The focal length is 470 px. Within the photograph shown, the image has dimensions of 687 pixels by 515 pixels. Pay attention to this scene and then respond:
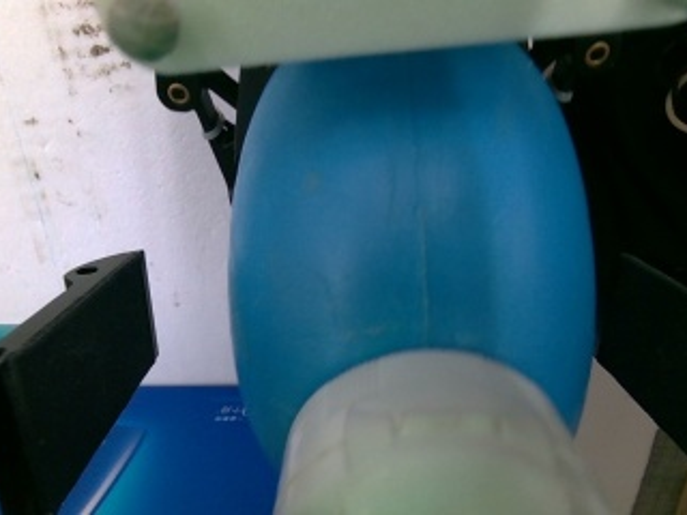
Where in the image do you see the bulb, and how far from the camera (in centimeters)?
(415, 247), 6.8 centimeters

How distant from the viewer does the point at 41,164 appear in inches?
10.78

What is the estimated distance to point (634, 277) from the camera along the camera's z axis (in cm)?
8.9

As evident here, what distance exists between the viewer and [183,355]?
0.319m

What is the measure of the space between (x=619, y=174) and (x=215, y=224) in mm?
308

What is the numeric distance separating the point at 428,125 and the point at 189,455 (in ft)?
0.851

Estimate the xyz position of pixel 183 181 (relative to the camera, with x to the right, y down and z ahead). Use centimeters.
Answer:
(-9.7, -4.6, 27.9)

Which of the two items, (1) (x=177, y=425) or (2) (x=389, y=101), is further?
(1) (x=177, y=425)

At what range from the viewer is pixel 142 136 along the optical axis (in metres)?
0.270

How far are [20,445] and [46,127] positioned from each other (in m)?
0.264

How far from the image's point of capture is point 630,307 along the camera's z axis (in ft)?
0.296

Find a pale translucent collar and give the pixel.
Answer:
[436,438]

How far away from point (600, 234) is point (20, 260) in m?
0.427

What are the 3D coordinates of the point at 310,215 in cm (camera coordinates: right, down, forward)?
(-0.5, -0.6, 7.2)

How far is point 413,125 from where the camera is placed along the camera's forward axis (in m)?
0.069

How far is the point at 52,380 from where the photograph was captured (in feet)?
0.218

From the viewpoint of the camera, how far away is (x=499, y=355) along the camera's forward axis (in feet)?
0.229

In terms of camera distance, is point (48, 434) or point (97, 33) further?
point (97, 33)

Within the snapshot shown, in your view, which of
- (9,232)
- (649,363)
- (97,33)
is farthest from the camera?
(9,232)
